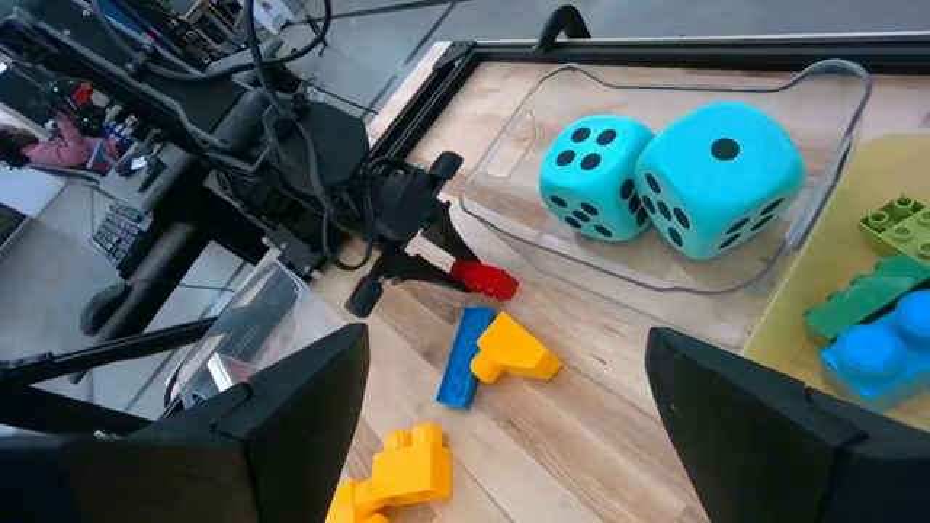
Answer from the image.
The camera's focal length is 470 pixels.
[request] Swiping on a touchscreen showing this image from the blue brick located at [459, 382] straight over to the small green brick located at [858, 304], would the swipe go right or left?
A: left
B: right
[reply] B
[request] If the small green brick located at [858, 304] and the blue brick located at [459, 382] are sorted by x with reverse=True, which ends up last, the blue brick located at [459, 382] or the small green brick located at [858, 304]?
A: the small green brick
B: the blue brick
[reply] B
